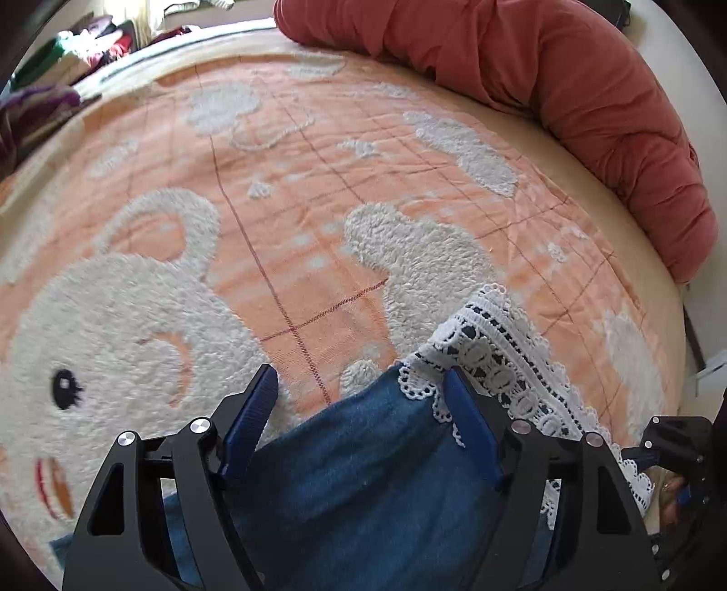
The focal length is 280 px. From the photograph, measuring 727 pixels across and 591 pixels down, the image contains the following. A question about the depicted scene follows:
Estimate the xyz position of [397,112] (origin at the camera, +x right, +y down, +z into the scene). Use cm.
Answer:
(4.1, -21.1, 26.0)

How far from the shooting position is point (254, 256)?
0.482 feet

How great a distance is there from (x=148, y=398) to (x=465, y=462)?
0.15 metres

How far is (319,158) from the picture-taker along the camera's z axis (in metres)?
0.20

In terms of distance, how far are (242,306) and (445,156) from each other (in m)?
0.21

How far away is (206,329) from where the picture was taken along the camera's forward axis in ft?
0.40

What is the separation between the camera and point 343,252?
0.512 feet

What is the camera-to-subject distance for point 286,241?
15.4 cm

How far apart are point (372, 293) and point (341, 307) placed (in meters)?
0.02

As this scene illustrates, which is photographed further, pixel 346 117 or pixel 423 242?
pixel 346 117

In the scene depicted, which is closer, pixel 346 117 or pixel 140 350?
pixel 140 350

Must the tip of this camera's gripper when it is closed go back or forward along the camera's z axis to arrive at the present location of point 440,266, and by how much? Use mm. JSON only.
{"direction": "forward", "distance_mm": 29}

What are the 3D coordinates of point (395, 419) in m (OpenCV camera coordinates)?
(0.013, 0.045, 0.098)

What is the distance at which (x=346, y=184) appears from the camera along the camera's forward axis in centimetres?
18.5

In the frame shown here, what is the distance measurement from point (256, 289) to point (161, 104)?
332 mm

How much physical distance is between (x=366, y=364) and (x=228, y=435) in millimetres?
72

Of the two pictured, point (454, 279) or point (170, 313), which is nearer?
point (170, 313)

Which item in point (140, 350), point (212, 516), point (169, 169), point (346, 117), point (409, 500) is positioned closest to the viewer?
point (212, 516)

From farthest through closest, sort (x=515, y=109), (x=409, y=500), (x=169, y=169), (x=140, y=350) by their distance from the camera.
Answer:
1. (x=515, y=109)
2. (x=169, y=169)
3. (x=140, y=350)
4. (x=409, y=500)

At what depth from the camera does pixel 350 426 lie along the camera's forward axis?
96mm

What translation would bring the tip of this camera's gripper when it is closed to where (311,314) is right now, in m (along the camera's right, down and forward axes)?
(-0.024, -0.028, 0.005)

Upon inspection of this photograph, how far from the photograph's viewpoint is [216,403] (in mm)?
106

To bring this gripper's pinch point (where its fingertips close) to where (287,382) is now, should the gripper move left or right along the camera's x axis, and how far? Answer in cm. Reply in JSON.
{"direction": "left", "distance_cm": 3.2}

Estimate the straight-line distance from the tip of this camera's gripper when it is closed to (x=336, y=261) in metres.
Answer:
0.06

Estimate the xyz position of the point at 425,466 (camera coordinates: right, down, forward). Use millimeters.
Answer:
(26, 66, 95)

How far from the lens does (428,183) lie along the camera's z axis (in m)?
0.20

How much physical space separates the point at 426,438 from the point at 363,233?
11.8 cm
